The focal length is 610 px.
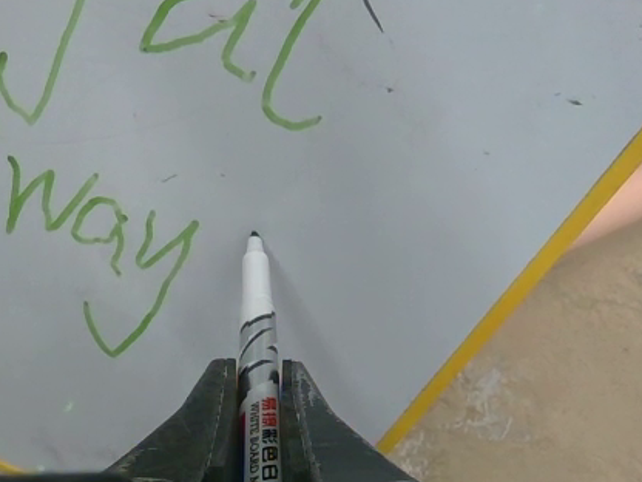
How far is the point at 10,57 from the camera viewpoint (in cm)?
15.7

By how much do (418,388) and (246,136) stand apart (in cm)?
10.0

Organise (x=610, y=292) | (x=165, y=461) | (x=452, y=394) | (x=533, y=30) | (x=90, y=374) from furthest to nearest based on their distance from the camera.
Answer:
(x=610, y=292)
(x=452, y=394)
(x=90, y=374)
(x=533, y=30)
(x=165, y=461)

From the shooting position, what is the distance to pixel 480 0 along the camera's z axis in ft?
0.476

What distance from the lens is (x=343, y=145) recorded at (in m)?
0.163

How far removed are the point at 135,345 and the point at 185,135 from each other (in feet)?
0.256

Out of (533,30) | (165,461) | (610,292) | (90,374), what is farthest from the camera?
(610,292)

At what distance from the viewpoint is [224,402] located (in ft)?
0.376

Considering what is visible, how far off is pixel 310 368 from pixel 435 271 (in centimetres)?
5.3

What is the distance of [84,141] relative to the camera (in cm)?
16.6

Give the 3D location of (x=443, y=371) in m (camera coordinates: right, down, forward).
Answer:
(0.039, 0.042, 0.198)

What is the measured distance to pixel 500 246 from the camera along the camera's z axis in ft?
0.569

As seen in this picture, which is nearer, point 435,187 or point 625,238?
point 435,187

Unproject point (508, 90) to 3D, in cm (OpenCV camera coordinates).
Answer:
(4.4, -3.6, 15.3)

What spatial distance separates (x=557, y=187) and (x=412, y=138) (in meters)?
0.040

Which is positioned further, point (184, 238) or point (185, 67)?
point (184, 238)

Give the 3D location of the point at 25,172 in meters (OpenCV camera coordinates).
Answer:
(-0.086, -0.020, 0.172)

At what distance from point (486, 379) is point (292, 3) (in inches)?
9.50

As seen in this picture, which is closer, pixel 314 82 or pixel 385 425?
pixel 314 82

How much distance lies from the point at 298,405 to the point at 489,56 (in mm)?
93

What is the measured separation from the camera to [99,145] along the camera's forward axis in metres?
0.166

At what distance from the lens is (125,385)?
8.27 inches

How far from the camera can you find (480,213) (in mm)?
169
